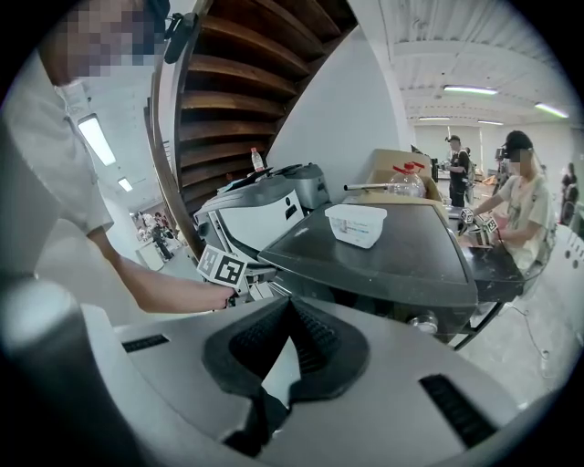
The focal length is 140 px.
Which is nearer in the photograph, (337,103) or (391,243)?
(391,243)

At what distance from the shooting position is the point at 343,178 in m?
1.497

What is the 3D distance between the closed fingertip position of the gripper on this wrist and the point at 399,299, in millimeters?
230

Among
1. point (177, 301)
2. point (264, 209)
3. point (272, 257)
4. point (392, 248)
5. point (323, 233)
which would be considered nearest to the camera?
point (177, 301)

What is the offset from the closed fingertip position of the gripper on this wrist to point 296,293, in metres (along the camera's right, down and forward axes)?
(0.016, 0.139, 0.279)

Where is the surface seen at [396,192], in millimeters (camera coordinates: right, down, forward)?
(679, -235, 762)

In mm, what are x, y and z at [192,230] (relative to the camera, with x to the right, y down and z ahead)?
(-1132, 17, 1358)

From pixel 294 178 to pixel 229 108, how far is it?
0.853m

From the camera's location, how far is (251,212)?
2.139ft

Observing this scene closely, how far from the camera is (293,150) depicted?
1.606 metres

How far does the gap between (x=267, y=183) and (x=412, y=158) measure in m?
1.381

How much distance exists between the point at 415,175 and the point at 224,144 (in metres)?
1.804

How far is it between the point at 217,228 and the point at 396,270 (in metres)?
0.850

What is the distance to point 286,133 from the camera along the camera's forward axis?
1.523m

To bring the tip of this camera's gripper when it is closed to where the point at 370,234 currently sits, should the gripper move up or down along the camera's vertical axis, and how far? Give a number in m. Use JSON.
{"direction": "up", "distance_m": 0.038}

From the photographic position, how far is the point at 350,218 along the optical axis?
34.5cm

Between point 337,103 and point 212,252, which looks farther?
point 337,103

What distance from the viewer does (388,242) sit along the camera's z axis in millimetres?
347

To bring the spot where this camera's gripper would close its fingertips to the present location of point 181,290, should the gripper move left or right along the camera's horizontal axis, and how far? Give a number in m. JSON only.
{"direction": "left", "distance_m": 0.228}

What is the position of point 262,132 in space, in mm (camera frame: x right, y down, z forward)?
(-365, -1150, 1428)

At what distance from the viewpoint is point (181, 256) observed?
2.923 meters

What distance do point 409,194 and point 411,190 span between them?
0.034 metres

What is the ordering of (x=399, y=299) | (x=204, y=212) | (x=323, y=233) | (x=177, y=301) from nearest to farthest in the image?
(x=399, y=299) → (x=177, y=301) → (x=323, y=233) → (x=204, y=212)

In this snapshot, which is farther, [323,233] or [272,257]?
[323,233]

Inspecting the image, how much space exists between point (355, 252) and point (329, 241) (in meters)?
0.101

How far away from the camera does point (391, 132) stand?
1.018m

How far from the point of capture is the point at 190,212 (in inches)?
59.76
